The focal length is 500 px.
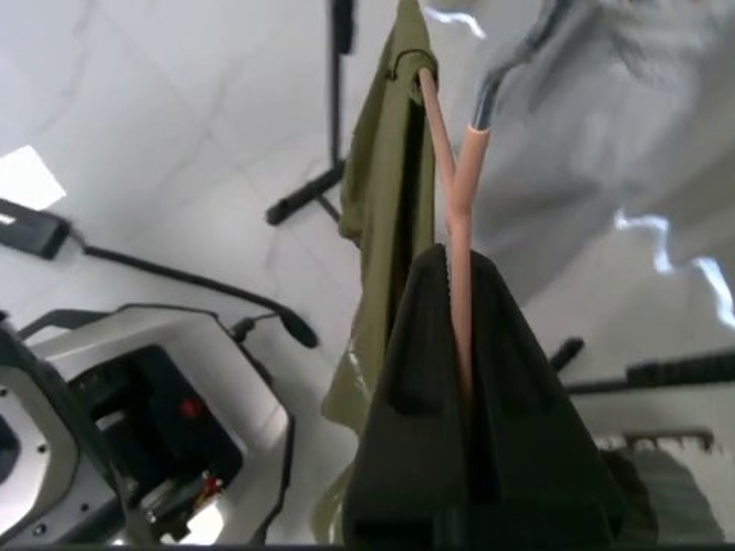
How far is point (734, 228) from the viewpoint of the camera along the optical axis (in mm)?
1131

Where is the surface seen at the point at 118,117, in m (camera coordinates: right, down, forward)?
(-0.627, -0.401, 1.309)

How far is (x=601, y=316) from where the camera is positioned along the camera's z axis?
127.3cm

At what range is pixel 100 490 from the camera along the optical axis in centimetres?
41.1

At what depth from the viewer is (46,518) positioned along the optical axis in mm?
401

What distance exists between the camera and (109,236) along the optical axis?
121.0 centimetres

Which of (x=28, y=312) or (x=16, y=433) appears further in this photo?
(x=28, y=312)

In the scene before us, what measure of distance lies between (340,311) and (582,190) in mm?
897

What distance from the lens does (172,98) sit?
1.341m

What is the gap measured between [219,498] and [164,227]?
66.9 centimetres

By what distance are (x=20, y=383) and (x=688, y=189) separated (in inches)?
53.58

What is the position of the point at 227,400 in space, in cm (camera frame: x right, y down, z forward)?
(-23.9, 21.5, 87.4)

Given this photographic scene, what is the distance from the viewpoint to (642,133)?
0.317 meters

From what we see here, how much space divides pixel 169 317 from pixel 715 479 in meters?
0.990

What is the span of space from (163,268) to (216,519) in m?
0.583

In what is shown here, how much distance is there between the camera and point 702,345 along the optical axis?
128.3cm

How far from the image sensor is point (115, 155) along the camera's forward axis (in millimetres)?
1275

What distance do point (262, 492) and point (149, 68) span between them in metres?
1.127

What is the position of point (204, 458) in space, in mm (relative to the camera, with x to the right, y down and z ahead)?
(-269, 305, 847)

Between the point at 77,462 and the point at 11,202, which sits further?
the point at 11,202

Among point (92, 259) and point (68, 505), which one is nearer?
point (68, 505)
